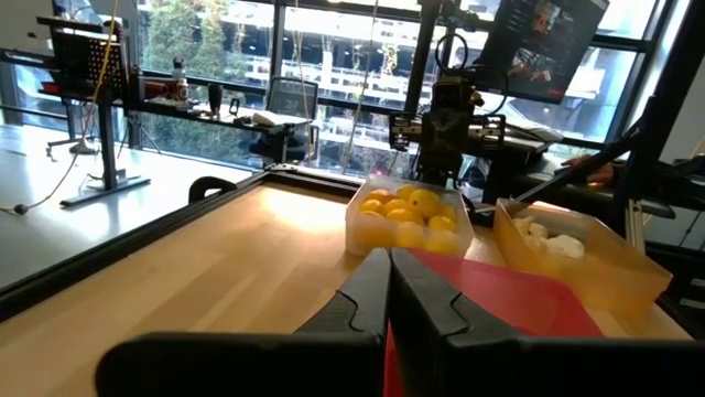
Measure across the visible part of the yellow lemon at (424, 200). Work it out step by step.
Actual size ≈ 5.3 cm
Endpoints: (414, 192), (438, 212)
Size in the image = √((438 − 414)² + (212 − 192)²) = 31 px
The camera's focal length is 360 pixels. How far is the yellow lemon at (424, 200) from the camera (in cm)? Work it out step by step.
Depth = focal length × actual size / size in the image = 360 × 5.3 / 31 = 61.5 cm
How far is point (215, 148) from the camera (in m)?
3.801
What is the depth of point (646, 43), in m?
2.718
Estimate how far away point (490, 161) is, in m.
1.072
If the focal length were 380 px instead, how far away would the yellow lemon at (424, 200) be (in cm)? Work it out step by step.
Depth = focal length × actual size / size in the image = 380 × 5.3 / 31 = 65.0 cm
